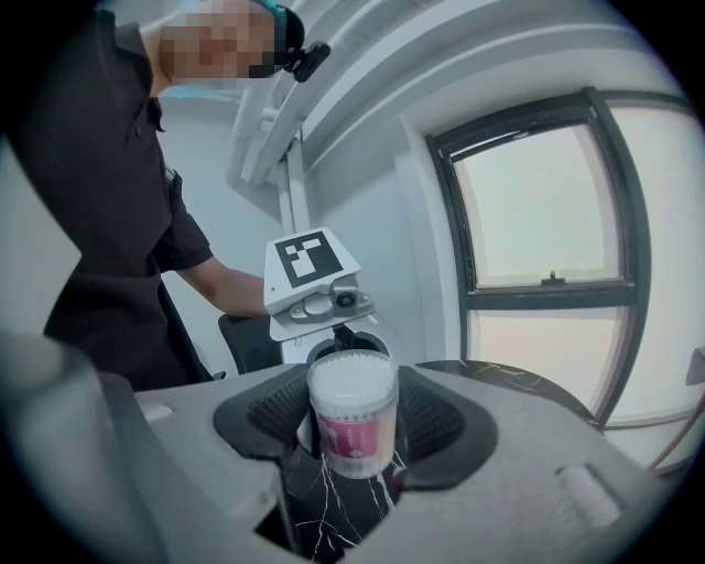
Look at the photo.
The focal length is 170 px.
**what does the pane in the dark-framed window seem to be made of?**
it looks like it's made of frosted or cloudy glass.

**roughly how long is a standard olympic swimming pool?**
an olympic swimming pool is 50 metres long.

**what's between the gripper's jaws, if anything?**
a small clear round tub with a pink label is between the jaws.

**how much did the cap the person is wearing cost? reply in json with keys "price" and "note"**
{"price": null, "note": "can't tell the price from a photo"}

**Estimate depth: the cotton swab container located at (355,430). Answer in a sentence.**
It's about 7.0 cm away.

